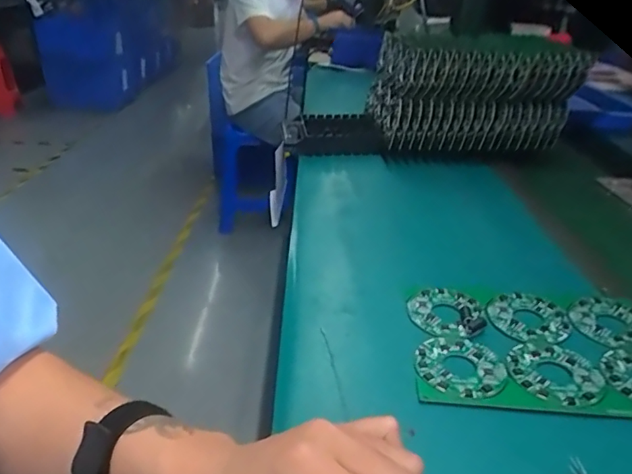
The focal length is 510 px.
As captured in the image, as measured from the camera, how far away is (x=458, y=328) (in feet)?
1.412

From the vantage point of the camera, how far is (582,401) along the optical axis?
36.2 centimetres

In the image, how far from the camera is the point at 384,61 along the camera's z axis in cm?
84.9

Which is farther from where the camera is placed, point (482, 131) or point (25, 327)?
point (482, 131)

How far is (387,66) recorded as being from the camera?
823 mm

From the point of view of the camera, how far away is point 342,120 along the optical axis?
906 millimetres

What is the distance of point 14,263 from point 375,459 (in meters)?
0.286

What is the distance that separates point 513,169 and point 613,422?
0.513 metres

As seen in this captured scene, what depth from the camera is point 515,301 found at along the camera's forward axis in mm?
470

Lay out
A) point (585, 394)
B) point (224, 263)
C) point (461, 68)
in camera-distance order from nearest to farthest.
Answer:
point (585, 394), point (461, 68), point (224, 263)

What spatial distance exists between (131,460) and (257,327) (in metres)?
1.797

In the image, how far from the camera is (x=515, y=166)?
791 millimetres

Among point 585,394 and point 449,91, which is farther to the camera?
point 449,91

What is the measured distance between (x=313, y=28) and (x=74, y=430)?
161.9 centimetres

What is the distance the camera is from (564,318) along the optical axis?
44.7 centimetres

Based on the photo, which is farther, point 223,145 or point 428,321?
point 223,145

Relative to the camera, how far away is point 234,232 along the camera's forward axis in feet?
7.202

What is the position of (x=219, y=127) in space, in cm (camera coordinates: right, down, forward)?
(-39.2, -44.6, 206.1)

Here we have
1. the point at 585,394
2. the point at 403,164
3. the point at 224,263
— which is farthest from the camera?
the point at 224,263

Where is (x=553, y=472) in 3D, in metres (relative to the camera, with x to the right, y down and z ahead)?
(0.146, 0.145, 0.312)

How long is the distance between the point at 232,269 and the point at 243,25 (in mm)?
986

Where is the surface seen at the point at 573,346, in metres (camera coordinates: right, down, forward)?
(0.215, 0.092, 0.424)

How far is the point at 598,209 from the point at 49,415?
2.337ft
